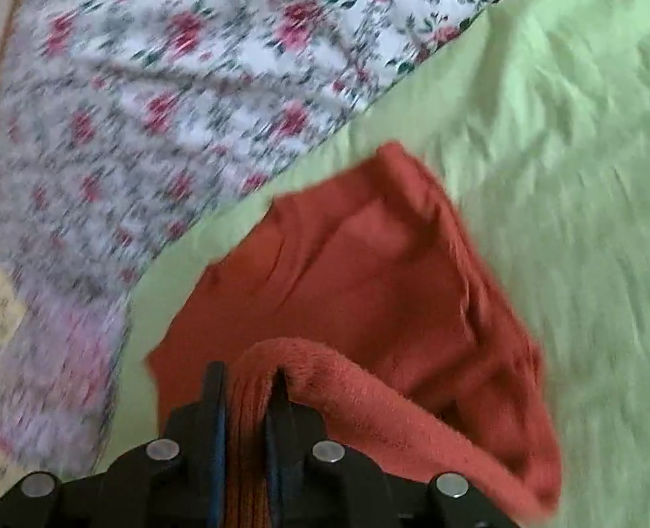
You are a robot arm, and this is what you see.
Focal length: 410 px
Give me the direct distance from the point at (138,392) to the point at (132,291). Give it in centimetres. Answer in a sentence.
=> Going straight from the point at (138,392) to the point at (132,291) covers 18.5 cm.
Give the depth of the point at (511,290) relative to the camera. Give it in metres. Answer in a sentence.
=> In camera coordinates, the point at (511,290) has a depth of 0.230 m.
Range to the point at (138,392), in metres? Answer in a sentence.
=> The distance between the lens and the point at (138,392) is 0.533 m.
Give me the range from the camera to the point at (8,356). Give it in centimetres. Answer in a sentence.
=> The camera sees the point at (8,356) at a depth of 58.9 cm.
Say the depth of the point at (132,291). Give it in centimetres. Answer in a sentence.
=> The point at (132,291) appears at a camera distance of 63.3 cm.
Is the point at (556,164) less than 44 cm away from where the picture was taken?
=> yes
